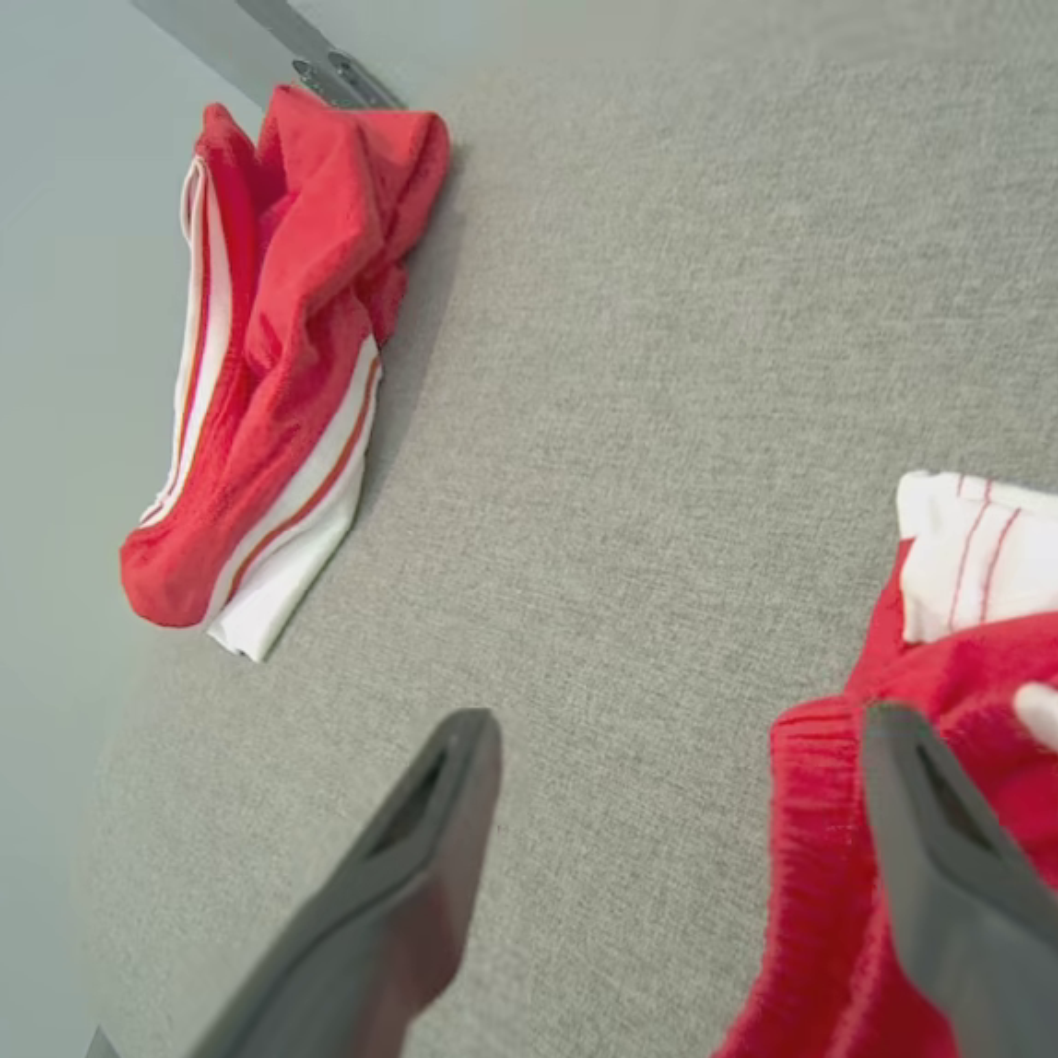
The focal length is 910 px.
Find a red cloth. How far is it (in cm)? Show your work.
Pixel: (321, 196)
Edges: (240, 579), (330, 107)
Apparent span = √((330 - 240)² + (579 - 107)²) = 481 px
Physical span ≈ 17.7 cm
Depth = focal length × physical span / apparent span = 910 × 17.7 / 481 = 33.5 cm
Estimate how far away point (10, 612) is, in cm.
78.7
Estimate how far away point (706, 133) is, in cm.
28.0
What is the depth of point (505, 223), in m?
0.338
